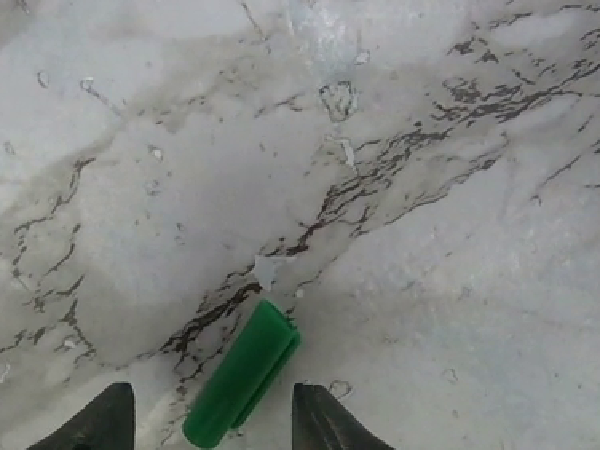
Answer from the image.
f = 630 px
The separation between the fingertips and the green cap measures 1.8 cm.
